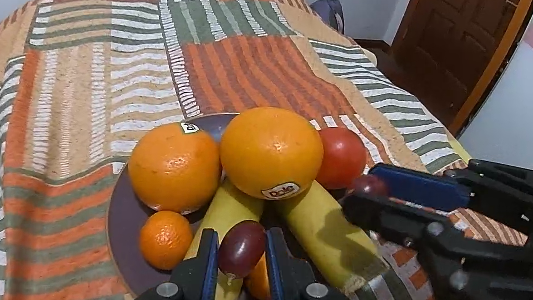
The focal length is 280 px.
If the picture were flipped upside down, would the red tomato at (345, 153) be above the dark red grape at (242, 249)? No.
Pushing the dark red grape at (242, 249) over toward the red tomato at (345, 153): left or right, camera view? Right.
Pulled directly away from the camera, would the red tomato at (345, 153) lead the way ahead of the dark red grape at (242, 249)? Yes.
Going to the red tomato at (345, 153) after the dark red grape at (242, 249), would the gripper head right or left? Right.
